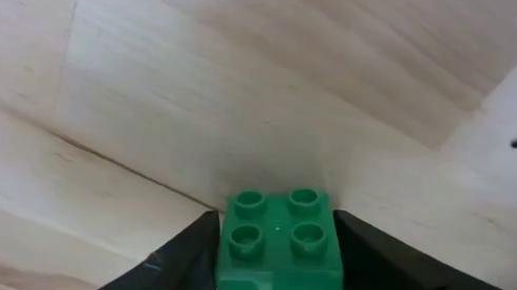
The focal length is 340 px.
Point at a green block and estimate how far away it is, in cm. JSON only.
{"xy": [279, 273], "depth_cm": 8.2}
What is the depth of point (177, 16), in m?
0.09
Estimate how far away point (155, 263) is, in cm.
7.0
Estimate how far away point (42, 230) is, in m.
0.13
